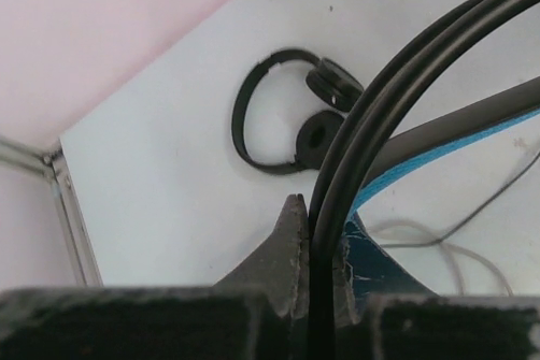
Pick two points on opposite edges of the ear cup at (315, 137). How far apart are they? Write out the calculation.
Actual size ≈ 6.5 cm
Endpoints: (302, 164), (328, 111)
Size in the image = sqrt((328 - 302)^2 + (164 - 111)^2) = 59 px
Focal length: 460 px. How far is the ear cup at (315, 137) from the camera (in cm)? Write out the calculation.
Depth = focal length * actual size / size in the image = 460 * 6.5 / 59 = 50.7 cm
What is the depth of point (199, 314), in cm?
3.3
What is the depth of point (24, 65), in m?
0.613
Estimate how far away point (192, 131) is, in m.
0.626
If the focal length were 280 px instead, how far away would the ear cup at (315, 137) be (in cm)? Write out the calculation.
Depth = focal length * actual size / size in the image = 280 * 6.5 / 59 = 30.8 cm
